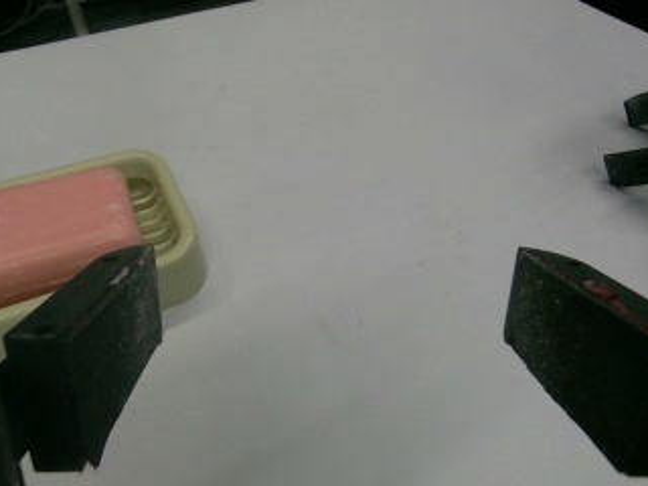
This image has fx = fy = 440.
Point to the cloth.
I can't find the cloth in this picture.
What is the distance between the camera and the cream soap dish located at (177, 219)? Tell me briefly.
The distance between the lens and the cream soap dish located at (177, 219) is 210 mm.
